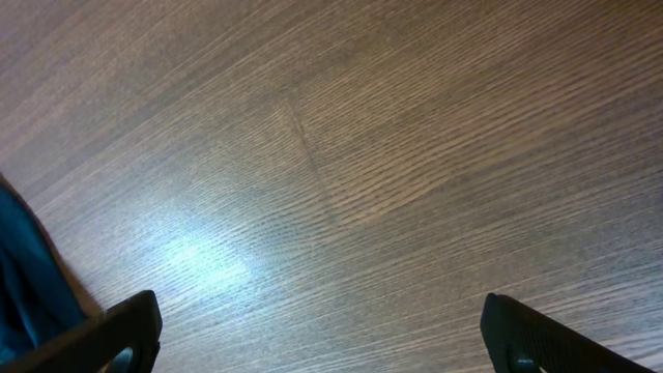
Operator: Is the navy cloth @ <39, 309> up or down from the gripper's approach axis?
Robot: You'd move down.
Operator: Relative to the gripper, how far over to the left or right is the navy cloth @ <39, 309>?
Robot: 10.3 inches to the left, approximately.
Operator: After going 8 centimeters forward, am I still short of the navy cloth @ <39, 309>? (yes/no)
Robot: Yes
